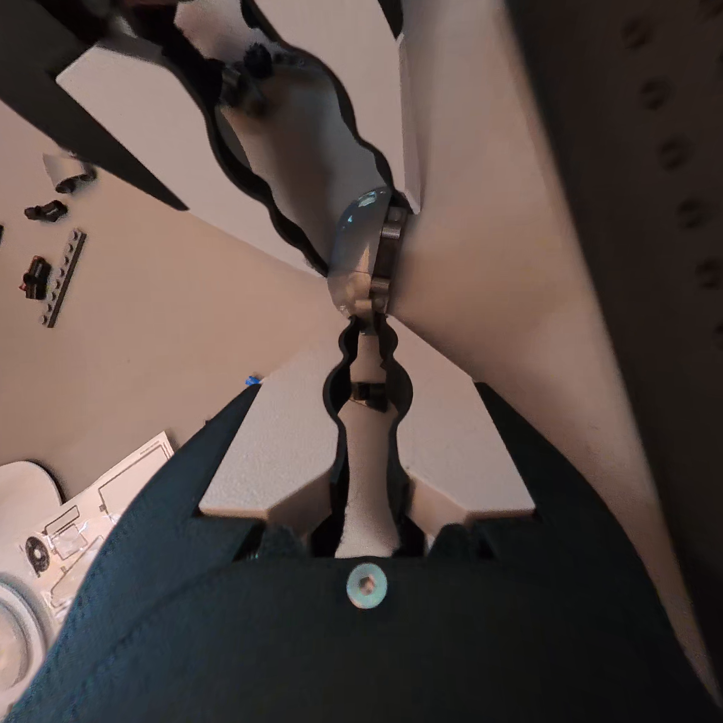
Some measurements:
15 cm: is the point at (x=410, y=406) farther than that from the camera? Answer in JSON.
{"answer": false}
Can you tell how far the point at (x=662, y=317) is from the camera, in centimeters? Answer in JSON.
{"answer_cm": 11.8}
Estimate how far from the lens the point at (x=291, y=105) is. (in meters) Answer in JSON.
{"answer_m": 0.165}
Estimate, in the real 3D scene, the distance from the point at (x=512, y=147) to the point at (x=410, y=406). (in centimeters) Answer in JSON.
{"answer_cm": 13.0}
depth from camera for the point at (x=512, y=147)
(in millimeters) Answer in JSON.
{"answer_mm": 141}
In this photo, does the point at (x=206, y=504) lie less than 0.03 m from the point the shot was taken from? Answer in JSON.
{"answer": false}
